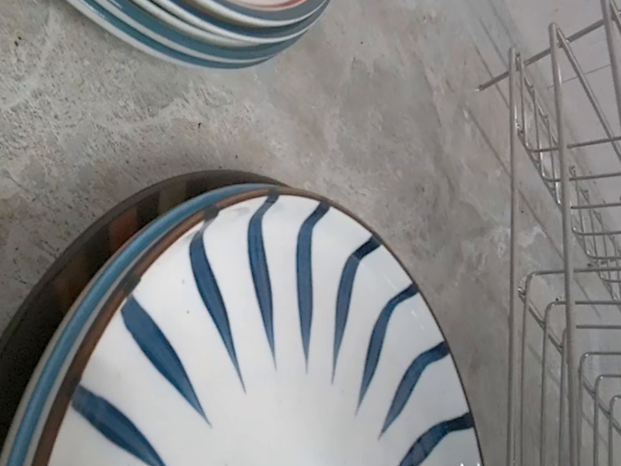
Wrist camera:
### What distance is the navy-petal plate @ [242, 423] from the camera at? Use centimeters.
17.1 centimeters

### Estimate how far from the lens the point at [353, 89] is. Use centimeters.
31.8 centimeters

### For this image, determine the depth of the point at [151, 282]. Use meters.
0.136 meters

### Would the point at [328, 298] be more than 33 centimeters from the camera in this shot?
no

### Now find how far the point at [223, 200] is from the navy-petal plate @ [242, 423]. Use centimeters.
6.0 centimeters

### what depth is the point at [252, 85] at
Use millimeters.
246 millimeters

